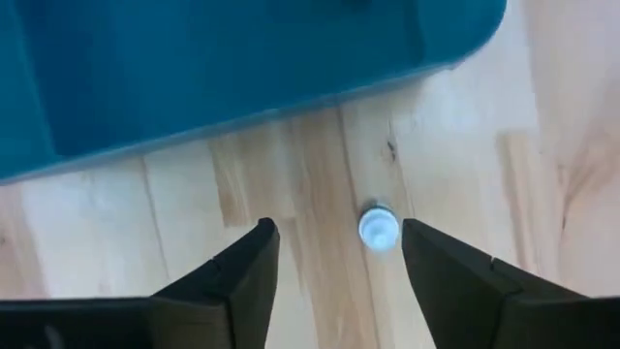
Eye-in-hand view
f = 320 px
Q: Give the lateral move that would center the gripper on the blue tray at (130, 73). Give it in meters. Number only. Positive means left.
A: +0.121
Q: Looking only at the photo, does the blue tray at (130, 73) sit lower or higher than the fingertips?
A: higher
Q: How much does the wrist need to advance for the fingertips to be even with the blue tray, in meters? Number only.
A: 0.105
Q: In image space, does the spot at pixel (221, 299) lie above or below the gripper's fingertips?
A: below
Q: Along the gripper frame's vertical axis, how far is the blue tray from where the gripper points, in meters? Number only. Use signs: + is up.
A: +0.047
